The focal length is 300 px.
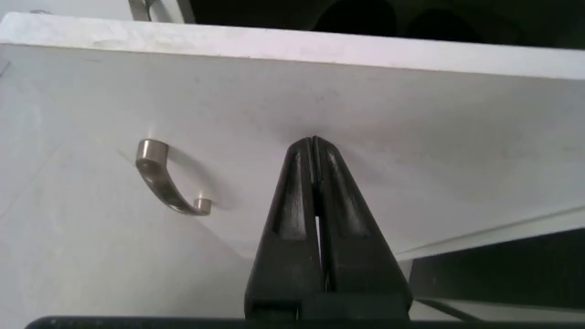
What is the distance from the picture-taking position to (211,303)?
810mm

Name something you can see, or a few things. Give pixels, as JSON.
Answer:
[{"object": "handle", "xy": [169, 183]}]
